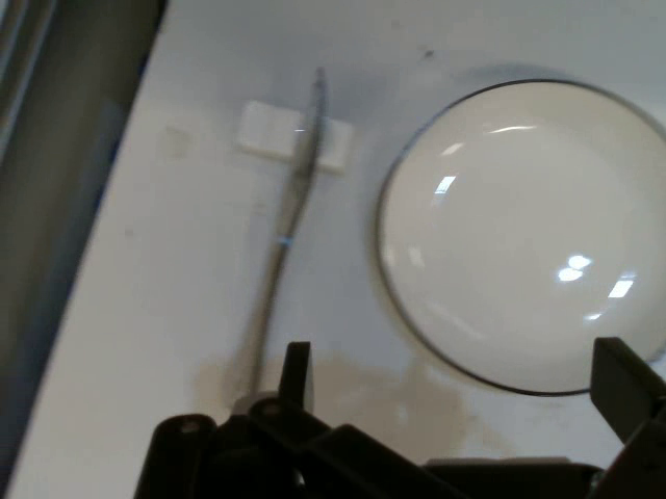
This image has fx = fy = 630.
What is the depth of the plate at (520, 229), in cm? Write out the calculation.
Physical size ≈ 18.3 cm
Opposite edges: (520, 81), (520, 392)
Size in the image = 392 − 81 = 311 px
Depth = focal length × physical size ÷ size in the image = 630 × 18.3 ÷ 311 = 37.1 cm
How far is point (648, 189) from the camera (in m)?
0.38
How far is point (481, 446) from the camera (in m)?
0.38
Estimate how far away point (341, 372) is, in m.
0.40
